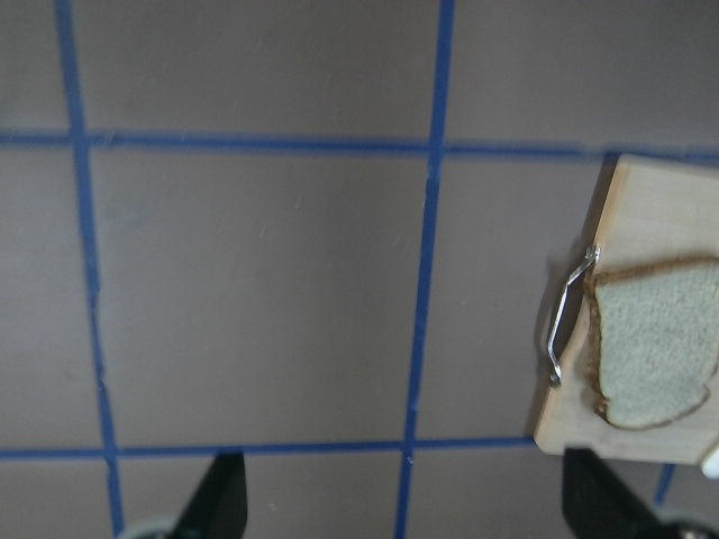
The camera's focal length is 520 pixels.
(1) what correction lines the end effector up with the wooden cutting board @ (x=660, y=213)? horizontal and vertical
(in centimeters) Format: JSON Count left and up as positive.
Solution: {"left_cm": -21.0, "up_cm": 7.3}
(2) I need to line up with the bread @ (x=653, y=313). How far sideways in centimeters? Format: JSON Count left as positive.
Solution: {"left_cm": -21.6}
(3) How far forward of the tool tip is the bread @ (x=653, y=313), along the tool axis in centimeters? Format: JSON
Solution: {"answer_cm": 25.2}
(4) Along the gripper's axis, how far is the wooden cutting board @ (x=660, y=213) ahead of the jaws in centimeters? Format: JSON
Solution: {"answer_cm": 24.0}
